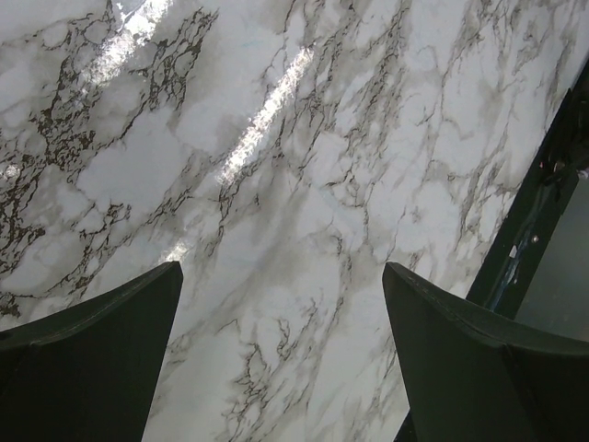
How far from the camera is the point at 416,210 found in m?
0.34

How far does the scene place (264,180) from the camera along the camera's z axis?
24.4cm

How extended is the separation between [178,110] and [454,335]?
0.18 meters

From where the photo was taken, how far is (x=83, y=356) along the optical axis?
82mm

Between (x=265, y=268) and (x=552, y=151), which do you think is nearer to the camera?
(x=265, y=268)

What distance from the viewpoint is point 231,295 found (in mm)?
244

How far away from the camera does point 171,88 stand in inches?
7.96

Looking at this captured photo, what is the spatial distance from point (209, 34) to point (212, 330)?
0.18 metres

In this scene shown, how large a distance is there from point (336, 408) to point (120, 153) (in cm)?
27.2

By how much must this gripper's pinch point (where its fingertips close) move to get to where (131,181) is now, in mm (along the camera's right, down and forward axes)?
(-85, -43, 49)

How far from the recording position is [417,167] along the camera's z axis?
32.8cm

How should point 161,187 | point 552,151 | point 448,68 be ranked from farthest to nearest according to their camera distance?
point 552,151 > point 448,68 > point 161,187

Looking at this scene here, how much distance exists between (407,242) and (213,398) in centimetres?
21.1

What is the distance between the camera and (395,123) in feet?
1.00

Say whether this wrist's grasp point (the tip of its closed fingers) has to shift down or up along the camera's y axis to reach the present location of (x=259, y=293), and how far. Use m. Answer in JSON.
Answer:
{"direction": "down", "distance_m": 0.029}

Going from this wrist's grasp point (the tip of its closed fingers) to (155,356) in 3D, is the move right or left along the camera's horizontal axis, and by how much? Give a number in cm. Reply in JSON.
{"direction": "left", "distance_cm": 4.2}

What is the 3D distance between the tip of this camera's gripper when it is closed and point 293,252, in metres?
0.12

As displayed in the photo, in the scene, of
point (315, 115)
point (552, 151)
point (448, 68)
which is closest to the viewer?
point (315, 115)

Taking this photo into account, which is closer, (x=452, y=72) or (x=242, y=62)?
(x=242, y=62)

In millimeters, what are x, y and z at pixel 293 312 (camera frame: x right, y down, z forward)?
(-3, 67, 276)

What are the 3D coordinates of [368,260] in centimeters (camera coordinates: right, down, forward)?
(6.2, 3.0, 31.2)

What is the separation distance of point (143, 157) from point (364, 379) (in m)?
0.27

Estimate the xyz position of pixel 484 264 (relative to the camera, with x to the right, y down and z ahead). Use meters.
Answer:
(0.222, 0.046, 0.423)

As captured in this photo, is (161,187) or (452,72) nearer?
(161,187)

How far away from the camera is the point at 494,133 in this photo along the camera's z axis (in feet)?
1.28

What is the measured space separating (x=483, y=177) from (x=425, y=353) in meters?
0.34

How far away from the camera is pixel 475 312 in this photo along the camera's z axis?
9.3cm
